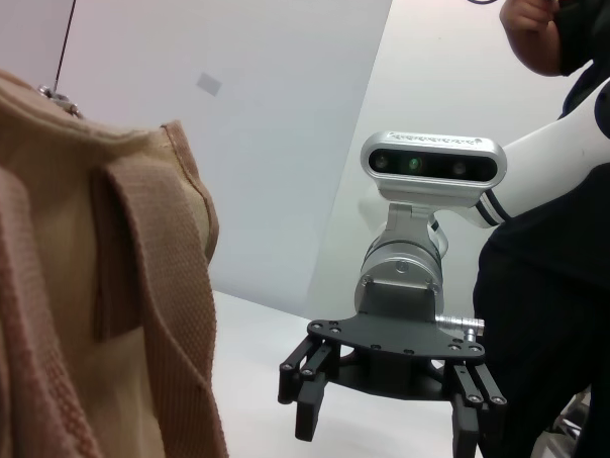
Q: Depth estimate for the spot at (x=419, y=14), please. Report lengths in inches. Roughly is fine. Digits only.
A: 65
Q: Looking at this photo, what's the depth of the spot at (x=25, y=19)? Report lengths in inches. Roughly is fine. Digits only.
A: 29
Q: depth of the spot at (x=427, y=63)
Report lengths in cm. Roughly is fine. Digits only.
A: 167
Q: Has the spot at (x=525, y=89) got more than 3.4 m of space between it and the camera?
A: no
